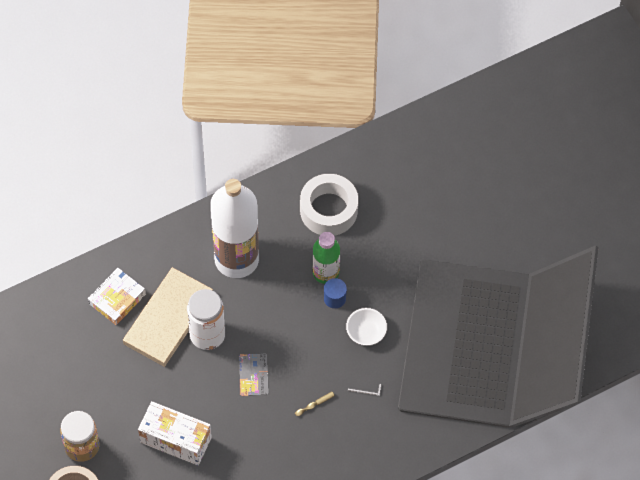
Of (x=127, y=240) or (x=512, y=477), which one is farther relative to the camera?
(x=512, y=477)

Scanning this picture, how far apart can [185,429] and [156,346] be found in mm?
206

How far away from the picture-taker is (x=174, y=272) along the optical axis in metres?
4.702

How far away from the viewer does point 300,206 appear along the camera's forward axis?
4.759 meters

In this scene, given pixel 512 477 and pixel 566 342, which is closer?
pixel 566 342

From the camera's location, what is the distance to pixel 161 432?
14.776 feet

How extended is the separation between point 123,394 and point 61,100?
1509 millimetres

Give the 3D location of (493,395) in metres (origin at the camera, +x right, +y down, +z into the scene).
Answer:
(0.334, 0.299, 4.602)

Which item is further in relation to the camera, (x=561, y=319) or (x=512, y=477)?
(x=512, y=477)

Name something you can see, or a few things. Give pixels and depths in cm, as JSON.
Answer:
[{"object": "bottle", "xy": [235, 230], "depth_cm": 453.2}, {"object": "bowl", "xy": [366, 326], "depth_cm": 467.4}]

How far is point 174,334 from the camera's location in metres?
4.643

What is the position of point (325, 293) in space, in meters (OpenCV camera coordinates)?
(0.011, 0.104, 4.658)

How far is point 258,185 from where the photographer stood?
4.814 metres

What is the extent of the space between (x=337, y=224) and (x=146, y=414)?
0.550m

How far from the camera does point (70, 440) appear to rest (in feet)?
14.631

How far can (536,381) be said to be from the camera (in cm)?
455.6

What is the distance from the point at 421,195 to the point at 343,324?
326 millimetres

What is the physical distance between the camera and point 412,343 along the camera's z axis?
4650 mm
